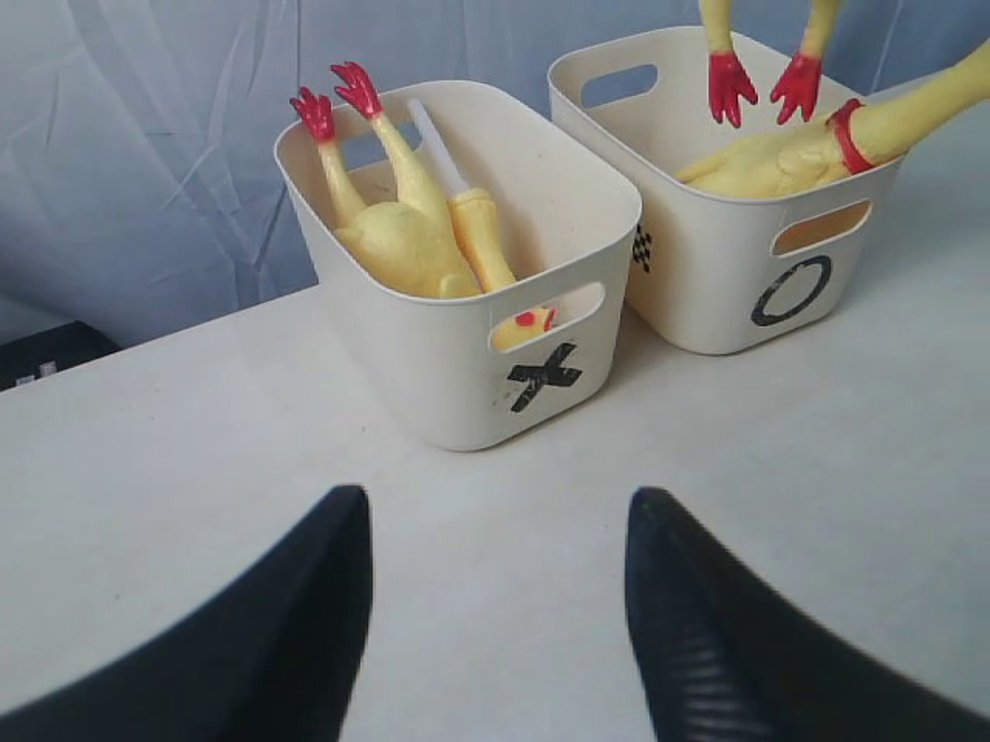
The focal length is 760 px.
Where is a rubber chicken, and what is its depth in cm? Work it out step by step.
Location: (809, 155)
Edges: (834, 111), (858, 171)
Span in pixels = √((858 - 834)² + (171 - 111)²) = 65 px
Physical span ≈ 4.3 cm
Distance = focal length × physical span / span in pixels = 760 × 4.3 / 65 = 50.3 cm
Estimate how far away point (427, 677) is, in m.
0.41
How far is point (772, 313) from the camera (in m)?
0.55
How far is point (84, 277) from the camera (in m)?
0.76
